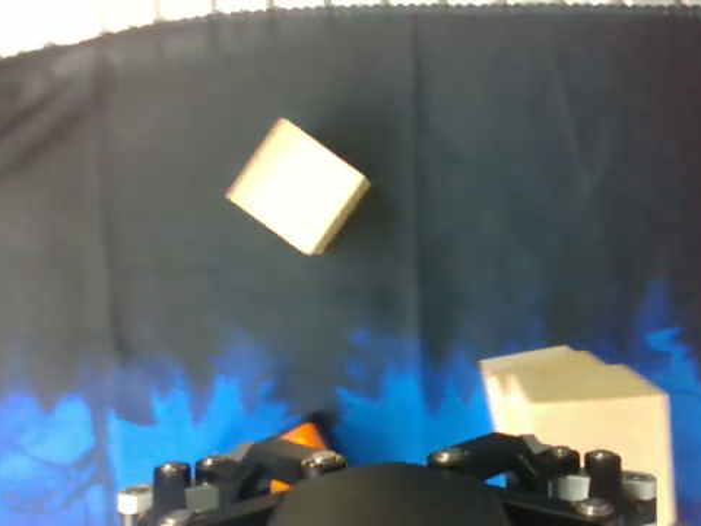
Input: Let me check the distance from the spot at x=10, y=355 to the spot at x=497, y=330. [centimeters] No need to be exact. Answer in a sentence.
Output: From the spot at x=10, y=355 to the spot at x=497, y=330 it is 35 cm.
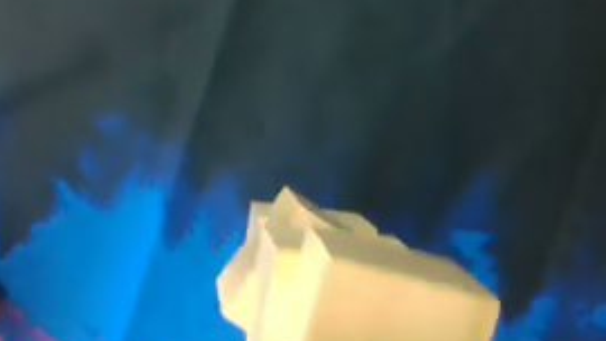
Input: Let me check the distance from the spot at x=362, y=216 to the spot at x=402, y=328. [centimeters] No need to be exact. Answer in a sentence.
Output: From the spot at x=362, y=216 to the spot at x=402, y=328 it is 24 cm.
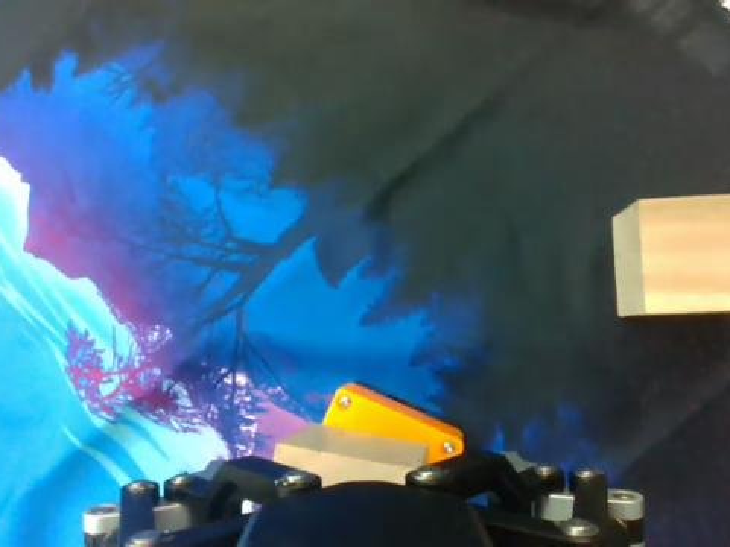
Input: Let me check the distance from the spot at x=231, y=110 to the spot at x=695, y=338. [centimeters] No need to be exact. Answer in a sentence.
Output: From the spot at x=231, y=110 to the spot at x=695, y=338 it is 32 cm.
